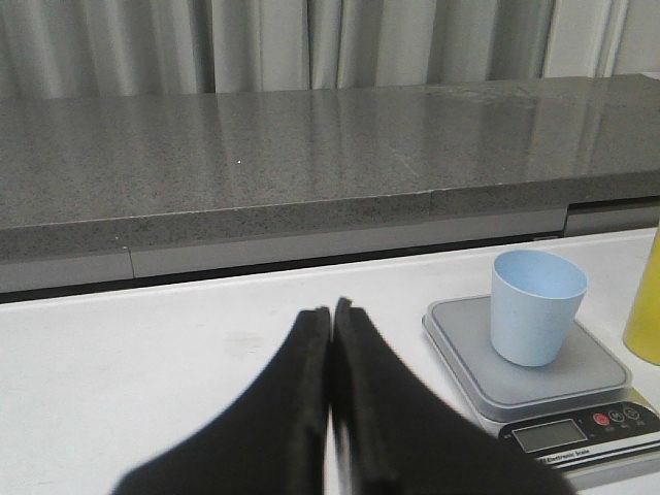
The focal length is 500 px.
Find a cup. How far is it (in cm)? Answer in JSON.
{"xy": [536, 306], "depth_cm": 40.5}
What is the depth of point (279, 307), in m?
0.582
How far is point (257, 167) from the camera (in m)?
0.719
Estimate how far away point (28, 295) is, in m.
0.605
